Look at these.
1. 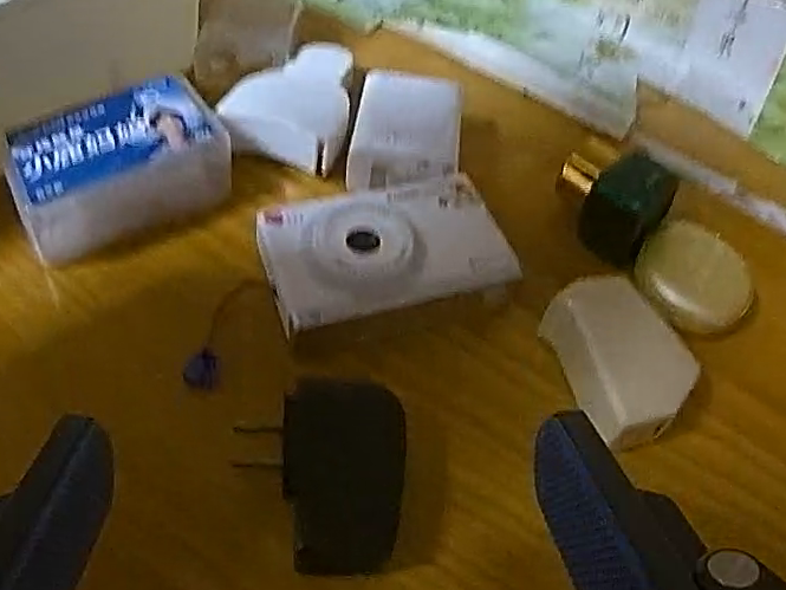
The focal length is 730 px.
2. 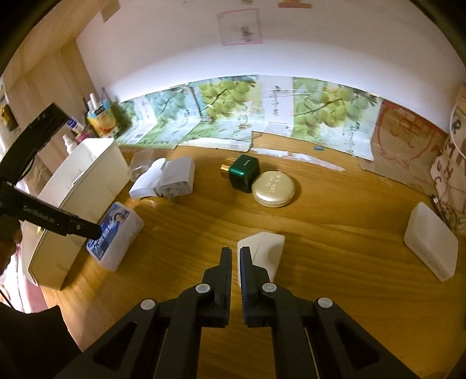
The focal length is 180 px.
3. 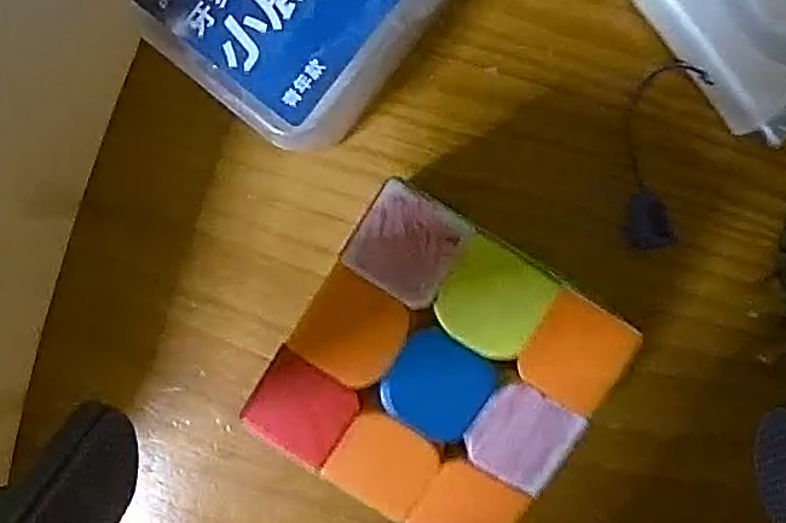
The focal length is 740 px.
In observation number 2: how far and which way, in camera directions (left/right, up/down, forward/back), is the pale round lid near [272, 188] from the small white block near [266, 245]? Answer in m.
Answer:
Right by 0.015 meters; up by 0.058 meters; forward by 0.043 meters.
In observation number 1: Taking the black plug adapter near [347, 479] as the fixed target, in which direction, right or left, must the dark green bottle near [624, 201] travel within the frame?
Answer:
Left.
